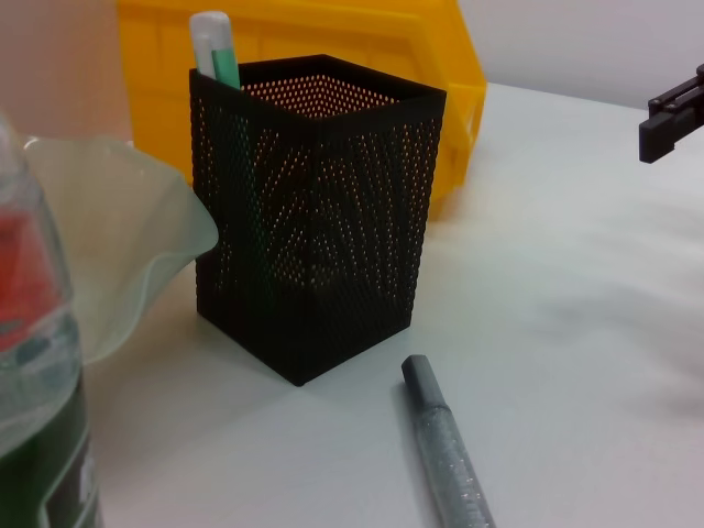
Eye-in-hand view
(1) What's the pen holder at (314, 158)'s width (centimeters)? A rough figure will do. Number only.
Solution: 9
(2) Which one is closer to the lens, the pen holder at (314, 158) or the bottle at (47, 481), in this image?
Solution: bottle
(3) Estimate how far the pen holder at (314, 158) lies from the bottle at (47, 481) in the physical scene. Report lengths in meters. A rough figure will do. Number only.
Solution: 0.12
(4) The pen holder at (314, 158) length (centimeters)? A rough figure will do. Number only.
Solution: 14
